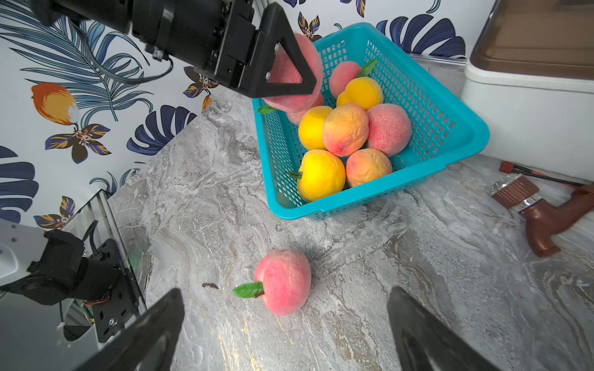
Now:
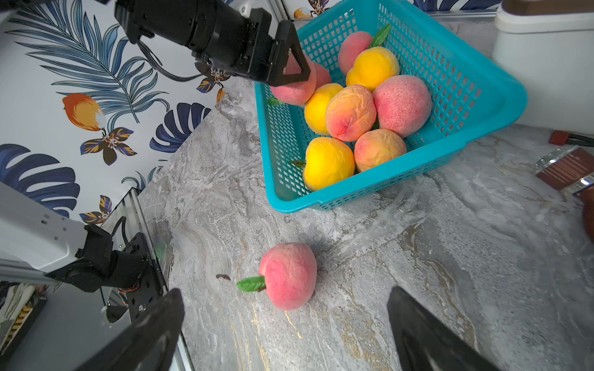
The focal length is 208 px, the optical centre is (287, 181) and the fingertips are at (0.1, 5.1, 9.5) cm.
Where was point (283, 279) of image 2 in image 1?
[283, 284]
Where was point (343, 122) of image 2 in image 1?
[341, 138]
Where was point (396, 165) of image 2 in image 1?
[387, 181]
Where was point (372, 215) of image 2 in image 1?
[360, 226]
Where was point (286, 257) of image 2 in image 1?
[284, 262]
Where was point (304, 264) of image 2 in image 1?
[301, 269]
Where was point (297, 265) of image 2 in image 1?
[295, 270]
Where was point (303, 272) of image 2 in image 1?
[301, 278]
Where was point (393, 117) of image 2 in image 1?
[381, 139]
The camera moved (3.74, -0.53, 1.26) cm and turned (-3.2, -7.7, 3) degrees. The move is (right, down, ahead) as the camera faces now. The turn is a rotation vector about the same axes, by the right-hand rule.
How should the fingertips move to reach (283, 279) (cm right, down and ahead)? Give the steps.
Match in image 1: (283, 284)
Lens distortion: small
Corrected for the turn = (283, 284) rotated by (3.2, 7.7, -3) degrees = (316, 270)
Parallax in x = 316 - 283 = 33 px
Pixels from centre = 316 - 287 = 29 px
Depth = (focal length * move right - pixels from centre * move ahead) / parallax = (208 * 3.74 - 29 * 1.26) / 33 = (777.92 - 36.54) / 33 = 741.38 / 33 = 22.5 cm
Right of the camera ≈ -0.5 cm
Down from the camera ≈ 9.9 cm
Offset = (right, down, depth) - fingertips = (-0.5, 9.9, 22.5) - (0.1, 5.1, 9.5) = (-0.6, 4.8, 13.0) cm
Between the fingers? no
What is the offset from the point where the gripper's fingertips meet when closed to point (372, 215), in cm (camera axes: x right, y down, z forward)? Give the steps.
Match in image 1: (360, 226)
Lens distortion: small
Corrected for the turn = (360, 226) rotated by (3.2, 7.7, -3) degrees = (394, 211)
Parallax in x = 394 - 372 = 22 px
Pixels from centre = 394 - 287 = 107 px
Depth = (focal length * move right - pixels from centre * move ahead) / parallax = (208 * 3.74 - 107 * 1.26) / 22 = (777.92 - 134.82) / 22 = 643.1 / 22 = 29.2 cm
Right of the camera ≈ 12.0 cm
Down from the camera ≈ 4.5 cm
Offset = (right, down, depth) - fingertips = (12.0, 4.5, 29.2) - (0.1, 5.1, 9.5) = (11.9, -0.6, 19.7) cm
Between the fingers? no
